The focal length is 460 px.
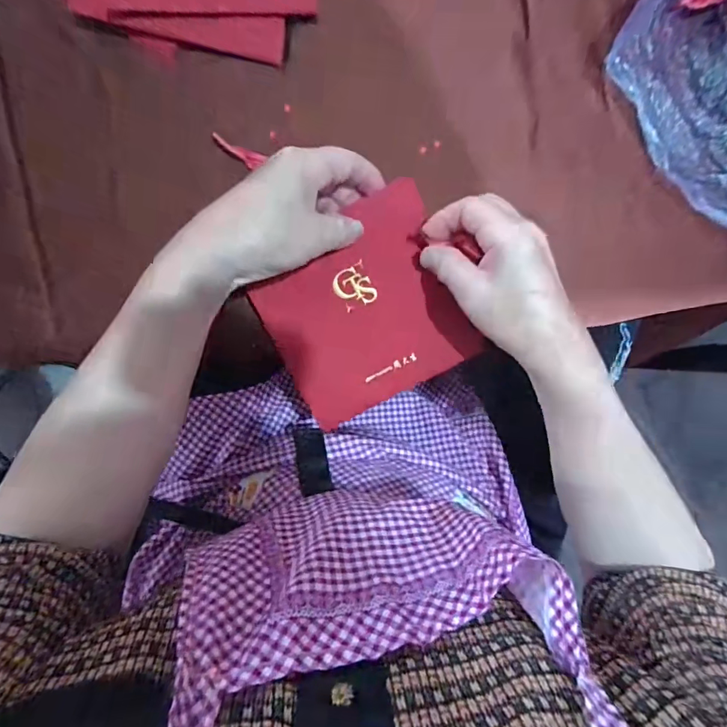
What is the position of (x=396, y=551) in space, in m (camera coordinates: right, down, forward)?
(0.019, 0.107, 0.259)

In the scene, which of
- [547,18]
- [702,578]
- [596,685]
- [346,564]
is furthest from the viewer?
[547,18]

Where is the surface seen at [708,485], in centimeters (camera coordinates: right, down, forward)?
(69.7, 24.6, 92.2)

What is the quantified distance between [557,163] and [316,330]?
246mm

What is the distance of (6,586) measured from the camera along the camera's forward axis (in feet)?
0.730

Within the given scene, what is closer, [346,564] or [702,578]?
[346,564]

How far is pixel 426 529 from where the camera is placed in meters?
0.275

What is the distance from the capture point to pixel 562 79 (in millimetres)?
354

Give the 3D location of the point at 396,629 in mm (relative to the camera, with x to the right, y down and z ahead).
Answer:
(15, 122, 209)

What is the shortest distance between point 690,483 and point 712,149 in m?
0.812

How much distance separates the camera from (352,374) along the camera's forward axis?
344mm

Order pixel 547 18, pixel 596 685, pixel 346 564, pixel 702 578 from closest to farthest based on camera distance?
pixel 596 685
pixel 346 564
pixel 702 578
pixel 547 18

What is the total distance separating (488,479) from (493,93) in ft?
1.061

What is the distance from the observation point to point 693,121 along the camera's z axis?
361 millimetres

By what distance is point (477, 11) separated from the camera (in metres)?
0.357

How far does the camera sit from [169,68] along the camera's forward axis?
12.87 inches

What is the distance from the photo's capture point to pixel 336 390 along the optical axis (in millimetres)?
342

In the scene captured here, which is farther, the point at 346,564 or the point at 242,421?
the point at 242,421

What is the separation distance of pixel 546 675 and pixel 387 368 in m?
0.208

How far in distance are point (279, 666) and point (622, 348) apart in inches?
14.93

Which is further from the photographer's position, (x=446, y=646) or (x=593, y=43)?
(x=593, y=43)

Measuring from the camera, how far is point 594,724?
176 mm

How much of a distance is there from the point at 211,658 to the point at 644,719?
0.186 meters
